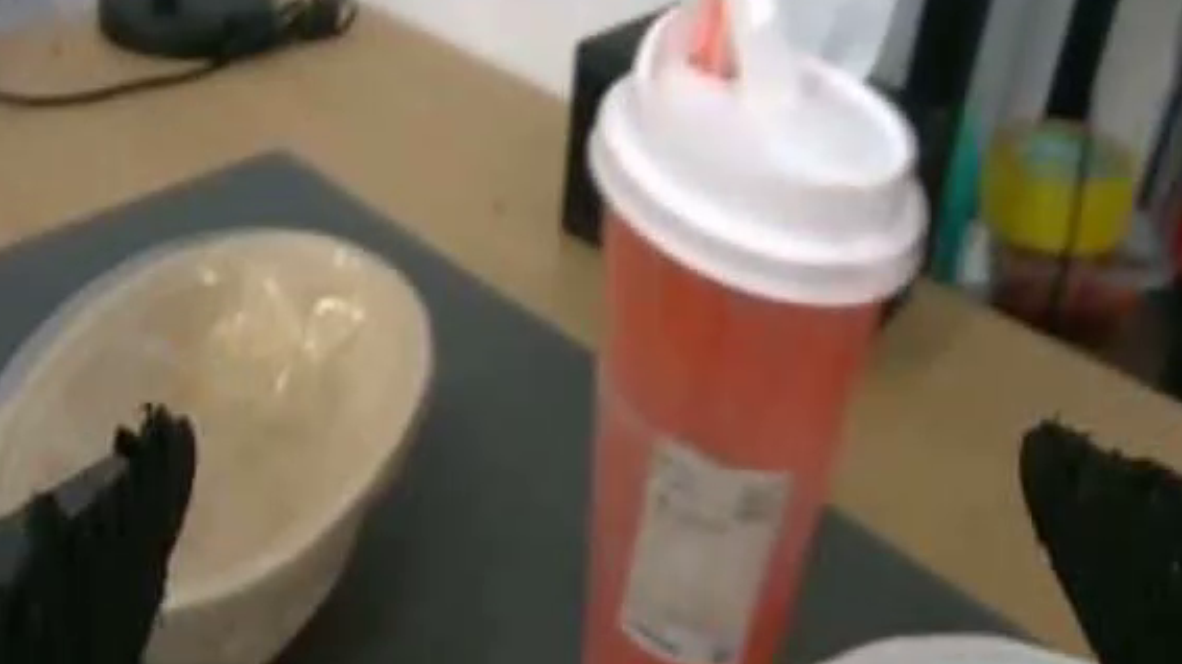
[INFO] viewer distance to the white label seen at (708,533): 0.284 meters
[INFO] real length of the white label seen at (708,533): 0.055 meters
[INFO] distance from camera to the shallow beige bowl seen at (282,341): 0.484 meters
